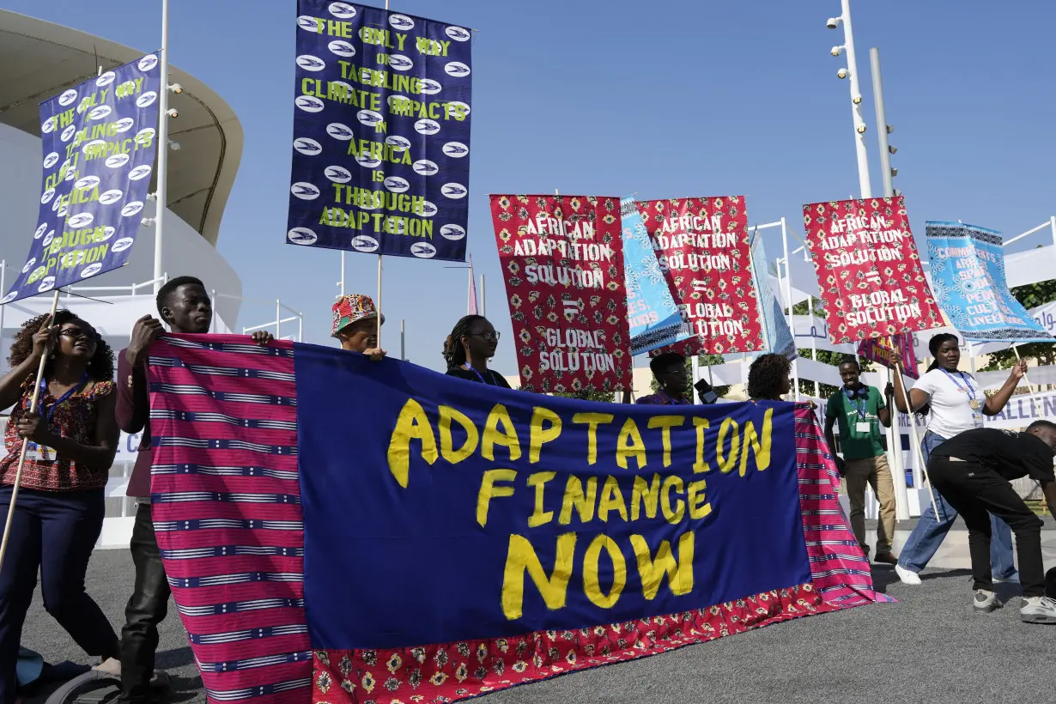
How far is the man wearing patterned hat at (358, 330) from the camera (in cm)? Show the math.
Edges: (358, 293), (358, 353)
Actual span ≈ 28.9 cm
Span in the image = 353 − 293 = 60 px
Focal length ≈ 920 px
Distance = focal length × actual span ÷ span in the image = 920 × 28.9 ÷ 60 = 443.1 cm
